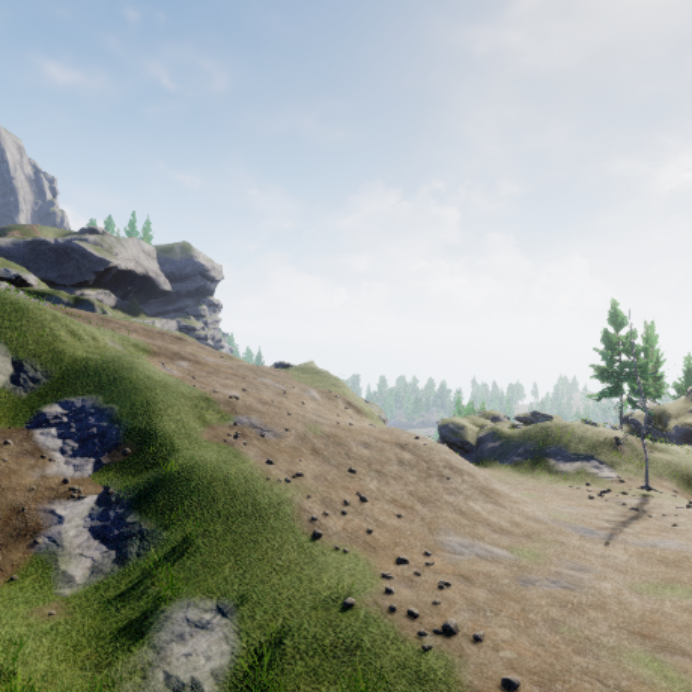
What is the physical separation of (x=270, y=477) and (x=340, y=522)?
113 inches

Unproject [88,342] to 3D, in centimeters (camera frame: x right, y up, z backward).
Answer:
(-1431, 19, -2580)

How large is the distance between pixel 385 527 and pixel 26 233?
238ft

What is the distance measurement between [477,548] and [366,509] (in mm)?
3418

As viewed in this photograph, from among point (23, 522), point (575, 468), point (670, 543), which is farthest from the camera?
point (575, 468)

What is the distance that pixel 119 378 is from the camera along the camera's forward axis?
21.9 metres

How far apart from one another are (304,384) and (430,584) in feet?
61.2

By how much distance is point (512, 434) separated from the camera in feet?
116

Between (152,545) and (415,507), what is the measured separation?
8.28 metres

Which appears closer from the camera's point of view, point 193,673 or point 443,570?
point 193,673

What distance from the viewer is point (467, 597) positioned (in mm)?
11280

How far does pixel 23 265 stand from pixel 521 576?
66911 mm

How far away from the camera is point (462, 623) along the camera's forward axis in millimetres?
10193

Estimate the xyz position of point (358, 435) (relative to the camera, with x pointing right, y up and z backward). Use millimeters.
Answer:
(485, -3902, -21212)

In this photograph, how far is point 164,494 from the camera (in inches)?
571

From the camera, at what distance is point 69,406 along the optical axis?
784 inches

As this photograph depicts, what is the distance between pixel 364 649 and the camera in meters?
9.53

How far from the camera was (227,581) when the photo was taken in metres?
11.5

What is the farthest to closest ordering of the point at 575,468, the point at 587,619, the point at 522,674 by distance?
1. the point at 575,468
2. the point at 587,619
3. the point at 522,674

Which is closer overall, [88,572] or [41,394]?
[88,572]

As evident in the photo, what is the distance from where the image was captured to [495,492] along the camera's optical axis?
754 inches

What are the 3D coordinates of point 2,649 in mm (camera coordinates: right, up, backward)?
(-6495, -5710, -8894)

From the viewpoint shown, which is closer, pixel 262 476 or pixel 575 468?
pixel 262 476
